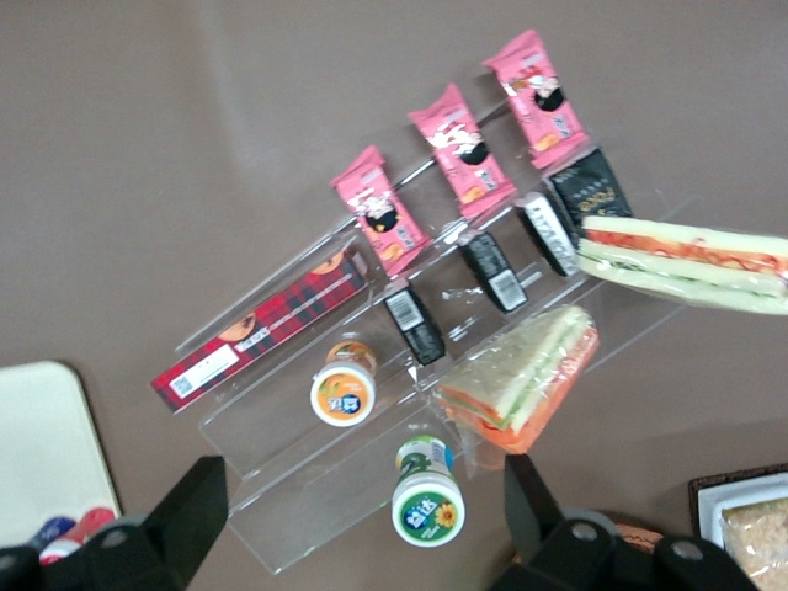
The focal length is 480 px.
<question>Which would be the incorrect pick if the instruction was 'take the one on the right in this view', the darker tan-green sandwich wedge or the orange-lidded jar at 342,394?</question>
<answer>The orange-lidded jar</answer>
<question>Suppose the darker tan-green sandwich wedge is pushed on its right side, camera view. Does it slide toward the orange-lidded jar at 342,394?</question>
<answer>Yes</answer>
